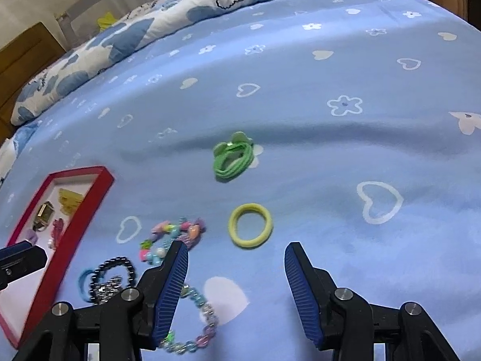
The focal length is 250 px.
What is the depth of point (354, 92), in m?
0.262
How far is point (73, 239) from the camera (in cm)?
26.0
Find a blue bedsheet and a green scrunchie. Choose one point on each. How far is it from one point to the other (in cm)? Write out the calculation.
Blue bedsheet: at (402, 134), depth ≈ 19.0 cm
Green scrunchie: at (232, 158), depth ≈ 25.6 cm
Offset in the image plane ≈ 16.0 cm
Depth offset = 25.6 - 19.0 = 6.6 cm
Total distance = √(offset in the image plane² + depth offset²) = √(16.0² + 6.6²) = 17.3 cm
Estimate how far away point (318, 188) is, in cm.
19.7
